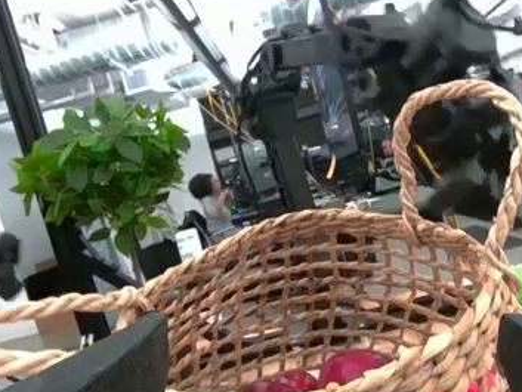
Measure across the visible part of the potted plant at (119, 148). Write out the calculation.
Real span ~ 17.6 cm
Opposite edges: (76, 221), (144, 107)
Span in the image = sqrt((144 - 76)**2 + (221 - 107)**2) = 133 px
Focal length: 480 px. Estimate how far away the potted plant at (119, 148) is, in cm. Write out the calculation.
Depth = focal length * real span / span in the image = 480 * 17.6 / 133 = 63.5 cm
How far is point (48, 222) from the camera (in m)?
0.650
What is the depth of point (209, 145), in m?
4.922
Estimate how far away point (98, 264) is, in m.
0.736
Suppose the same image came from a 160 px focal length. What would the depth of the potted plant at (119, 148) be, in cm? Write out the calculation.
Depth = focal length * real span / span in the image = 160 * 17.6 / 133 = 21.2 cm
